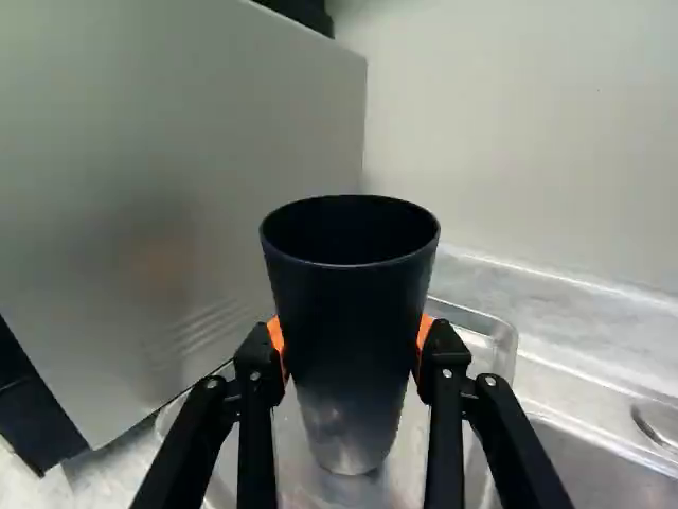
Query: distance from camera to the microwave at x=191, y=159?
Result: Approximately 177 millimetres.
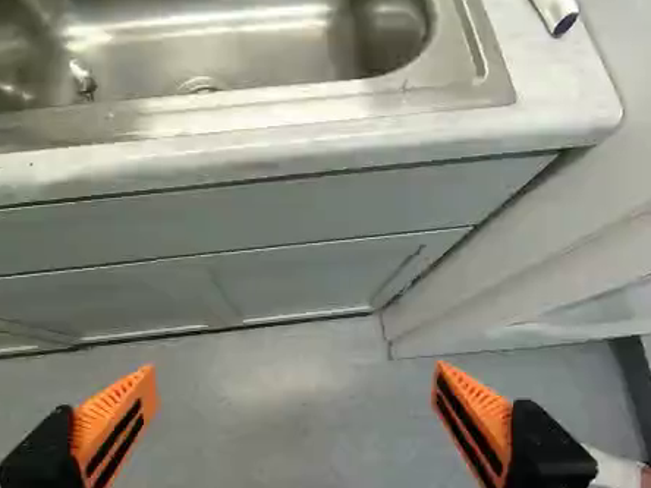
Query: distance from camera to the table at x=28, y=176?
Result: Approximately 278 millimetres.
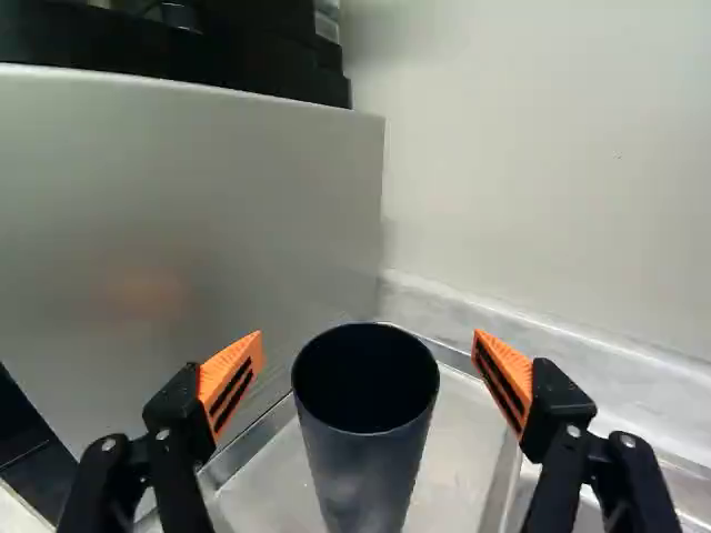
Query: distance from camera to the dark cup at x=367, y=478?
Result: Approximately 140 millimetres.
